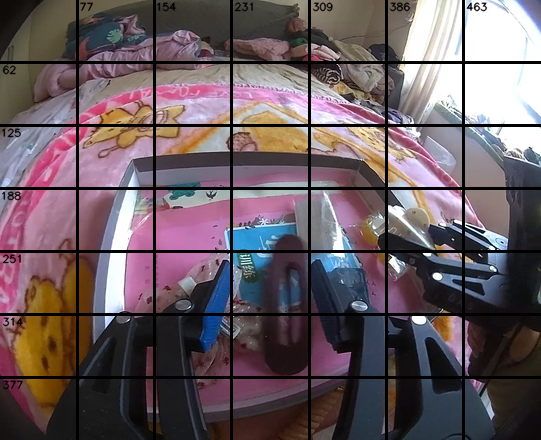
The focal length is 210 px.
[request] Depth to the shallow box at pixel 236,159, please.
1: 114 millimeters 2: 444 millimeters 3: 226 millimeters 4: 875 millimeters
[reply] 3
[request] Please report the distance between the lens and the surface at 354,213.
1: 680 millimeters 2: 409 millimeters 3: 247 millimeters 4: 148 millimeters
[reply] 3
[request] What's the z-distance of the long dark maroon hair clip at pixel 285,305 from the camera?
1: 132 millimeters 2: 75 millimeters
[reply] 1
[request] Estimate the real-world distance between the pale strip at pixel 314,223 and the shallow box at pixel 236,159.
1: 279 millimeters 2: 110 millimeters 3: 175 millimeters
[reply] 2
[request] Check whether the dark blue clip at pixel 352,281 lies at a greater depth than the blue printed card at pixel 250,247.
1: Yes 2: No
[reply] 2
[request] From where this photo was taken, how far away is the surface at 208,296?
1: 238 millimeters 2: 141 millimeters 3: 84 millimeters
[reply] 3
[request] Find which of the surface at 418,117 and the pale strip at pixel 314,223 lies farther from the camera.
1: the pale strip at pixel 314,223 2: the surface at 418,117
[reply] 2
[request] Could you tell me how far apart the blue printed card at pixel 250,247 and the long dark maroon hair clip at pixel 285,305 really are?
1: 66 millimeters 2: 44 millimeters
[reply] 1
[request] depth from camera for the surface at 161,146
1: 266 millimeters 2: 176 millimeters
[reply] 1
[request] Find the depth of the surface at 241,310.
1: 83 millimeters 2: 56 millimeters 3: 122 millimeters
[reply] 3
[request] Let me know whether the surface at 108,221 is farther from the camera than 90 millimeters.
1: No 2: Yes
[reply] 2
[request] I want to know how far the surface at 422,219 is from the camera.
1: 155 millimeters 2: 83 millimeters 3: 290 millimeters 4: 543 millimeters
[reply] 1
